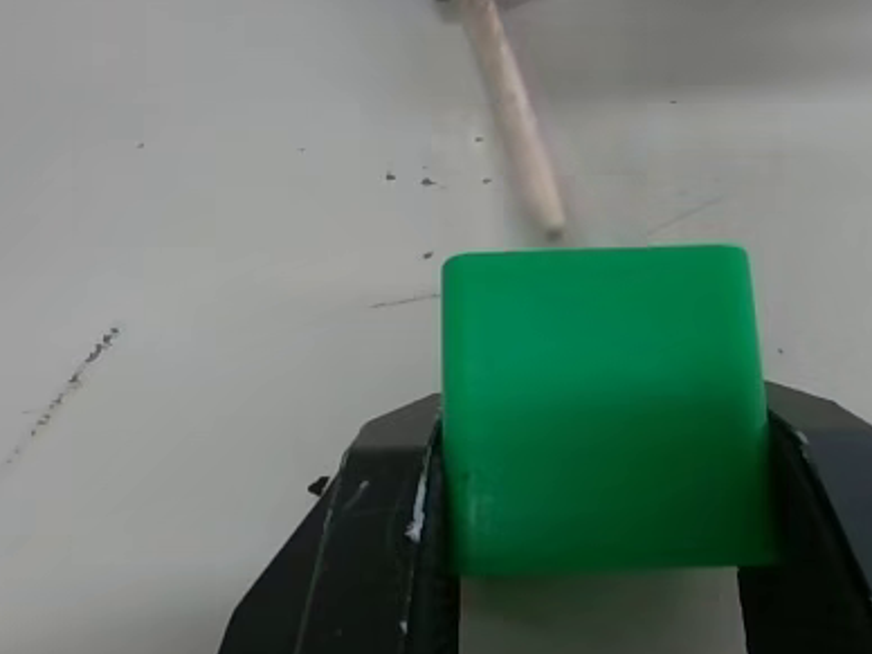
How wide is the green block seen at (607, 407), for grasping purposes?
Roughly 2.9 cm.
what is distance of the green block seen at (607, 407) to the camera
Estimated at 7.8 cm.
